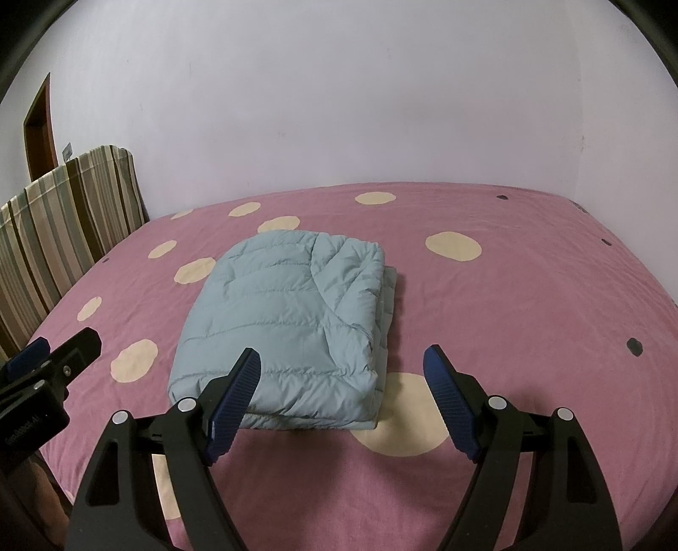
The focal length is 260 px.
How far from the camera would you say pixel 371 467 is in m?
0.179

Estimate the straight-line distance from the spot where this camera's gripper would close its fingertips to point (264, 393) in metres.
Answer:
0.102

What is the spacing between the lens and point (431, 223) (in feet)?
1.690

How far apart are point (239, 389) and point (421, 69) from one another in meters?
0.856

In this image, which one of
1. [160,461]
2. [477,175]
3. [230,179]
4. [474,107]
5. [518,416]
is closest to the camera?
[518,416]

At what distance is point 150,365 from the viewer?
28.3 cm

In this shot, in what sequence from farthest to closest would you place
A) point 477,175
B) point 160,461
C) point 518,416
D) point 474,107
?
point 477,175 → point 474,107 → point 160,461 → point 518,416

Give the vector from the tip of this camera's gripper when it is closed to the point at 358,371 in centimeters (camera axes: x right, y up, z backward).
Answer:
(1.3, -3.2, -7.1)

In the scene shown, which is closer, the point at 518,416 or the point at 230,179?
the point at 518,416

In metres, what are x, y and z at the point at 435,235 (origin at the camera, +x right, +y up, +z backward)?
(0.181, 0.098, -0.472)

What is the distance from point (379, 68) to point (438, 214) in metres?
0.488

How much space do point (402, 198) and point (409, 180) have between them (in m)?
0.175

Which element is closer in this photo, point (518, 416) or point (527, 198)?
point (518, 416)

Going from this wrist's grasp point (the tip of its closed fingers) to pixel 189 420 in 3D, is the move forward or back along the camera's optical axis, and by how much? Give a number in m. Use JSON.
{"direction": "back", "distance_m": 0.064}

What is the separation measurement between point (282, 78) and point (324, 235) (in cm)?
64.6

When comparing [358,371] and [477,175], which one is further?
[477,175]

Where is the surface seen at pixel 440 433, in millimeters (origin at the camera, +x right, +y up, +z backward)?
(88, -132, -194)

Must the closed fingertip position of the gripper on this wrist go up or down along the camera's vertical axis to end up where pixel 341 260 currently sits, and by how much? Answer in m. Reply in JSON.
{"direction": "up", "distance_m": 0.067}

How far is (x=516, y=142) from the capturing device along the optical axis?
0.603 m

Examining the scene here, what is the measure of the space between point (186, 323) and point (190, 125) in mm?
869

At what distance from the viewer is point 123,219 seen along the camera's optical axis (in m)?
0.823

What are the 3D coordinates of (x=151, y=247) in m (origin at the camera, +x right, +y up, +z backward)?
(-0.603, 0.123, -0.657)

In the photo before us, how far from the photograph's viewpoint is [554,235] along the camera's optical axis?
1.440 ft

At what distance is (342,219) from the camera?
57.3 cm

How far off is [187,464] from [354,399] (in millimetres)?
155

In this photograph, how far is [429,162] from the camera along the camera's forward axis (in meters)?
0.714

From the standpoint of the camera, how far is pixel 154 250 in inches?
24.50
